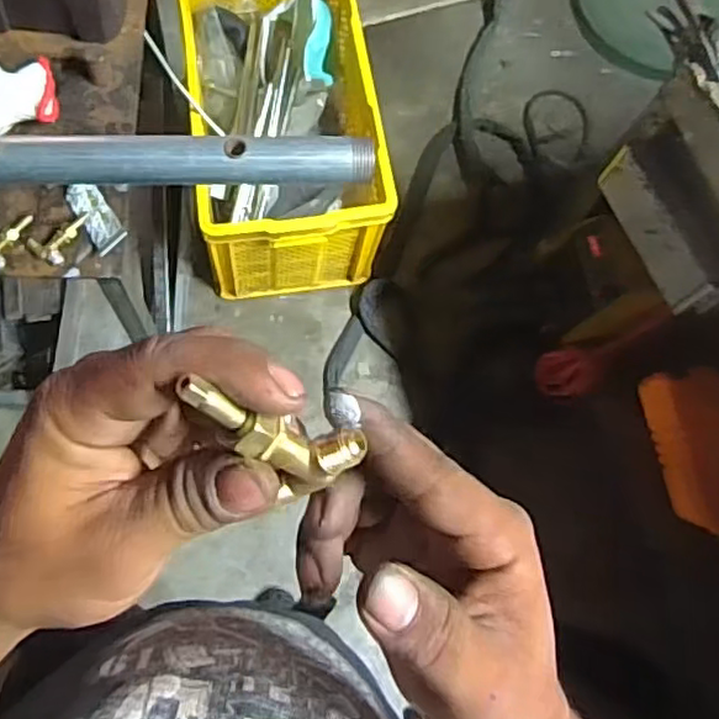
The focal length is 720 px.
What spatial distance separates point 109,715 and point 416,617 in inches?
6.43

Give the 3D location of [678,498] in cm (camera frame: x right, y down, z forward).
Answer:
(51.4, 22.1, 126.9)

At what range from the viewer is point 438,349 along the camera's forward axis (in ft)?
5.20

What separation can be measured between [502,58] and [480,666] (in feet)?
5.96

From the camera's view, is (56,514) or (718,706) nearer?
(56,514)

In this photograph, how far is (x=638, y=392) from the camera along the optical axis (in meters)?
1.32

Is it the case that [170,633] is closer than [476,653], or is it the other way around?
[476,653]

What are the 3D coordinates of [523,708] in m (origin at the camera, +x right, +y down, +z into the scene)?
(0.050, 0.108, 0.244)

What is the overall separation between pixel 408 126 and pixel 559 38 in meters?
0.50

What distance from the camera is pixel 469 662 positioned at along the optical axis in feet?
0.74

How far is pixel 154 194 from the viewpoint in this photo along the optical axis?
1357 mm

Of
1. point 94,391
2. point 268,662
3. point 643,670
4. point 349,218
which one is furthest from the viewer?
point 643,670

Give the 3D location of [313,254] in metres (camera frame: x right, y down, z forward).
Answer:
(-0.093, -0.211, 1.428)

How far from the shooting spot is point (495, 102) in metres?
1.77

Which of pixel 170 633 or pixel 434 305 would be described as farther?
pixel 434 305

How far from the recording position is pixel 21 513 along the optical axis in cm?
21.2

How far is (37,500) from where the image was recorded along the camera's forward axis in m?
0.21

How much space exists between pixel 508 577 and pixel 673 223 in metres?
0.82

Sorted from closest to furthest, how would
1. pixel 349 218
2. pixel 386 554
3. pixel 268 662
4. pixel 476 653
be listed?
pixel 476 653 < pixel 386 554 < pixel 268 662 < pixel 349 218

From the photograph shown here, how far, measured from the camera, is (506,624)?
0.25 m

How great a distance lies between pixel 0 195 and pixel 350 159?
0.42 m

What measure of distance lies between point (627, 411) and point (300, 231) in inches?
25.99

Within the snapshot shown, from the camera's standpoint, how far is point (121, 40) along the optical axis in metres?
0.75
